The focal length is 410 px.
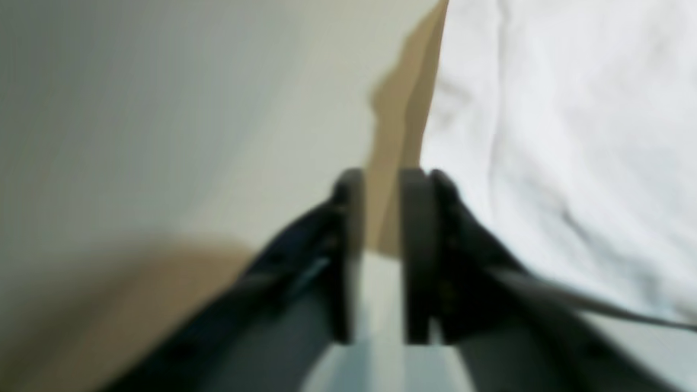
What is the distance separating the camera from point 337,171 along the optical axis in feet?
0.611

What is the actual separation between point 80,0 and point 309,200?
0.207 meters

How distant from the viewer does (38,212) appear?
0.564ft

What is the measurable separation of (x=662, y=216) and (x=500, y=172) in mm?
75

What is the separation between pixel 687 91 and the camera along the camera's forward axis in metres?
0.235

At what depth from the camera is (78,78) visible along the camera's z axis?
22.6 centimetres

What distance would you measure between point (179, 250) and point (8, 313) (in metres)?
0.055

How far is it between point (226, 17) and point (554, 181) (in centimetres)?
21.4

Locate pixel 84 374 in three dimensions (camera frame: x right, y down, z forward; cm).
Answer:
(-8.1, 5.5, 13.3)

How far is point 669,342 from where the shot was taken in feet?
0.451

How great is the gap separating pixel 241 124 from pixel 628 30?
0.265 meters

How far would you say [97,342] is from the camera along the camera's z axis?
0.140 m

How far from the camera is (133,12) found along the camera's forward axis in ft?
0.870

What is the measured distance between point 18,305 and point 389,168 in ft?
0.473

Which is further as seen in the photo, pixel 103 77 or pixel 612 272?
pixel 103 77

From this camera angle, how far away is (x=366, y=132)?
8.03 inches

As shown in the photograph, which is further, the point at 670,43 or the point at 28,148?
the point at 670,43

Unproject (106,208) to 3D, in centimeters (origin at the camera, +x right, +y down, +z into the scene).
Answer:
(-9.5, 0.5, 17.3)

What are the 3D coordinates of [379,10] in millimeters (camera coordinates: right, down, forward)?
(21, -122, 277)

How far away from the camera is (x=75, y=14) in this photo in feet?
0.853
